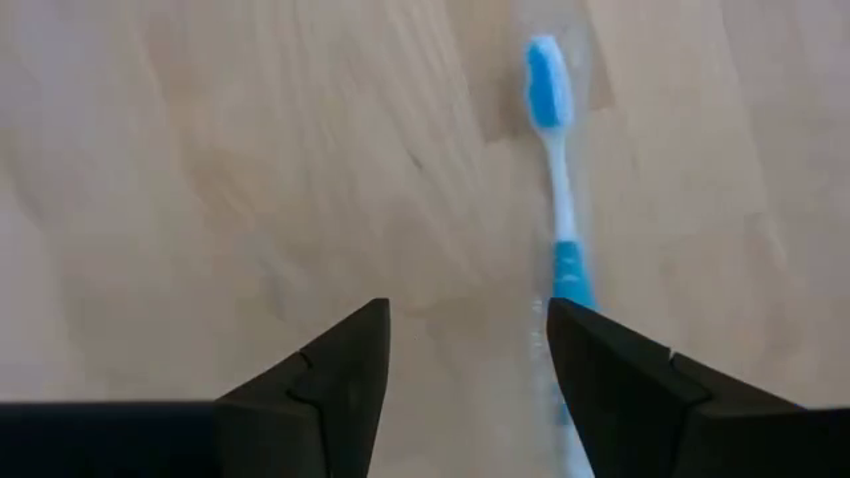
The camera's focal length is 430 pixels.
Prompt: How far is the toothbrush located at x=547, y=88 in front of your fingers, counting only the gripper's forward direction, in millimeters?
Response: approximately 54 mm

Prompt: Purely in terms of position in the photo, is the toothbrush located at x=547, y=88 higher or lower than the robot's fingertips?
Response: higher

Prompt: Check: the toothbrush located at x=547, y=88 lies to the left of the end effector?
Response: no

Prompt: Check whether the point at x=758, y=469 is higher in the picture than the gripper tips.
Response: no

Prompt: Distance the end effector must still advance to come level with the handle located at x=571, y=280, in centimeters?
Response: approximately 3.5 cm

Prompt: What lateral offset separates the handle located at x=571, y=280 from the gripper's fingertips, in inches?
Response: 1.5 in right

